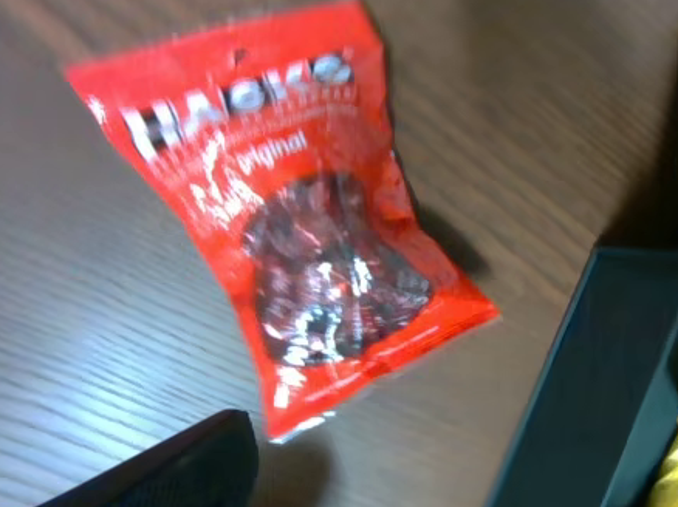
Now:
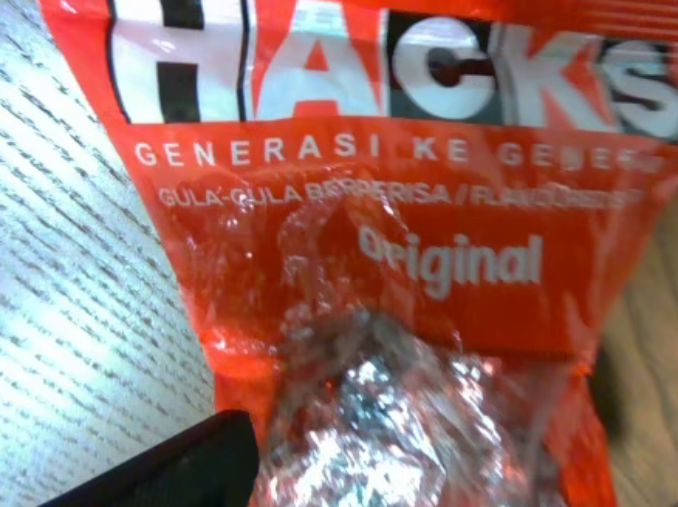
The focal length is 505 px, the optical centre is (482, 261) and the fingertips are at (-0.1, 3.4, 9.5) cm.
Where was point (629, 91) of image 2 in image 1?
[323, 72]
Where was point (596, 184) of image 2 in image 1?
[317, 105]
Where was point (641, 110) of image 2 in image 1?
[330, 76]
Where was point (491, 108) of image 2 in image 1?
[262, 101]
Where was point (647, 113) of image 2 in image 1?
[333, 76]
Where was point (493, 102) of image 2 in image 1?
[261, 99]
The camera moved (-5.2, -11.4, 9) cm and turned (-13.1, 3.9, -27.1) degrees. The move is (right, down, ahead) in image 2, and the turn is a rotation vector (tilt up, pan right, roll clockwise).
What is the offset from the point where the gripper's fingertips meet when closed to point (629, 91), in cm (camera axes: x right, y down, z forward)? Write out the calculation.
In image 1: (323, 72)
Lens distortion: small
Corrected for the turn = (323, 72) rotated by (13.1, -3.9, 27.1) degrees = (411, -149)
Disparity in y = -149 − 91 = -240 px
Pixels from centre = -149 − 261 = -410 px
Depth = (focal length × move down − pixels from centre × move ahead) / disparity = (505 × (-11.4) − (-410) × 9) / (-240) = (-5757 − (-3690)) / (-240) = -2067 / (-240) = 8.6 cm
Right of the camera = (x − centre x) × depth / focal length = (629 − 482) × 8.6 / 505 = 2.5 cm
Down from the camera = (y − centre y) × depth / focal length = (91 − 261) × 8.6 / 505 = -2.9 cm
Offset = (right, down, depth) − fingertips = (2.5, -2.9, 8.6) − (-0.1, 3.4, 9.5) = (2.6, -6.3, -0.9) cm
If I closed now, would that point be between the fingertips? no
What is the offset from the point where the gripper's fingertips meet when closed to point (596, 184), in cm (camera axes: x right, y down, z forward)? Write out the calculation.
In image 1: (317, 105)
Lens distortion: small
Corrected for the turn = (317, 105) rotated by (13.1, -3.9, 27.1) degrees = (389, -113)
Disparity in y = -113 − 184 = -297 px
Pixels from centre = -113 − 261 = -374 px
Depth = (focal length × move down − pixels from centre × move ahead) / disparity = (505 × (-11.4) − (-374) × 9) / (-297) = (-5757 − (-3366)) / (-297) = -2391 / (-297) = 8.1 cm
Right of the camera = (x − centre x) × depth / focal length = (596 − 482) × 8.1 / 505 = 1.8 cm
Down from the camera = (y − centre y) × depth / focal length = (184 − 261) × 8.1 / 505 = -1.2 cm
Offset = (right, down, depth) − fingertips = (1.8, -1.2, 8.1) − (-0.1, 3.4, 9.5) = (1.9, -4.6, -1.4) cm
If I closed now, would that point be between the fingertips? no
